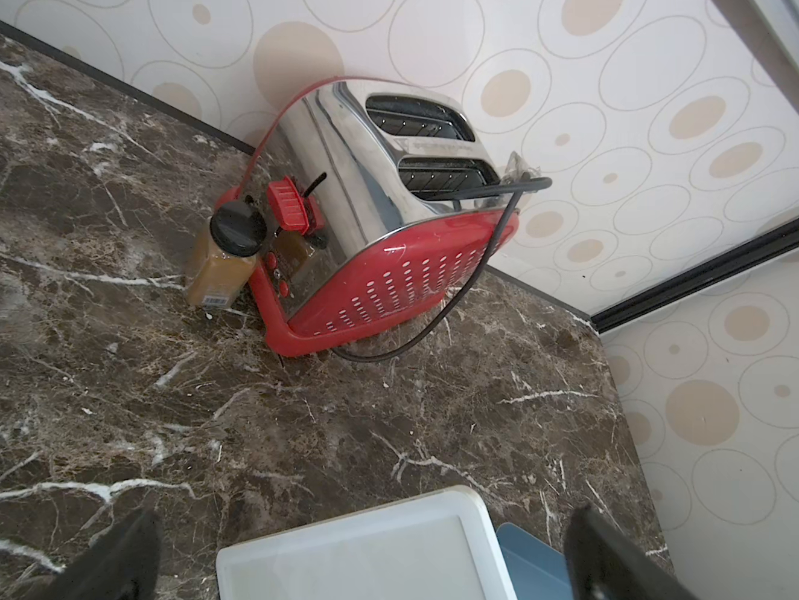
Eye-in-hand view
Say how far the tool tip is from the toaster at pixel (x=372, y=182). Tell me briefly.
The toaster sits 25.3 centimeters from the gripper's fingertips.
What distance is the small bottle from the robot's fingertips? Answer in a sentence.
From the fingertips, the distance to the small bottle comes to 26.0 centimeters.
